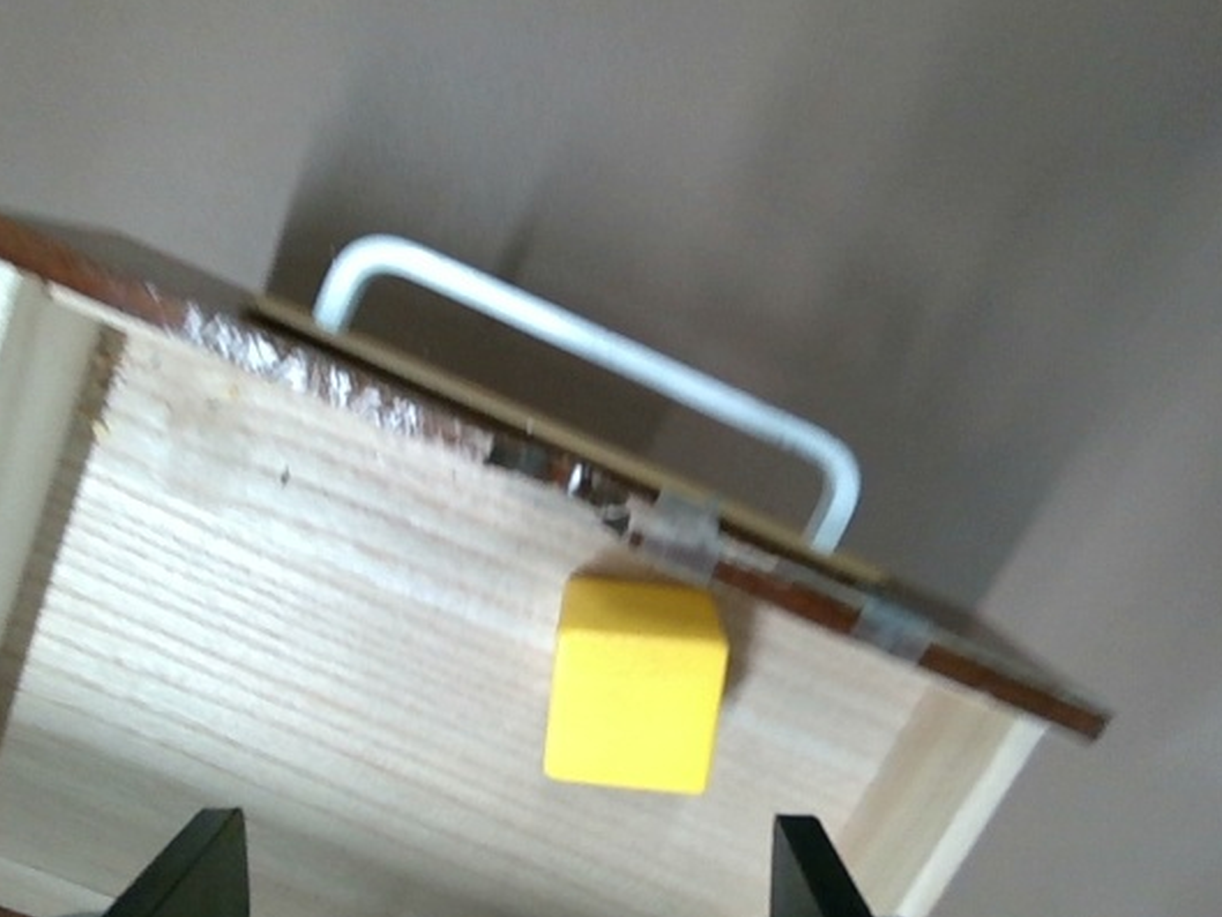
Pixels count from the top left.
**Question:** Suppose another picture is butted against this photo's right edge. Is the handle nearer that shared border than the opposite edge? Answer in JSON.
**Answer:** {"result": "no"}

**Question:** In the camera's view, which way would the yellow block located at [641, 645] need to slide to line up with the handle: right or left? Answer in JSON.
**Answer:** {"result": "left"}

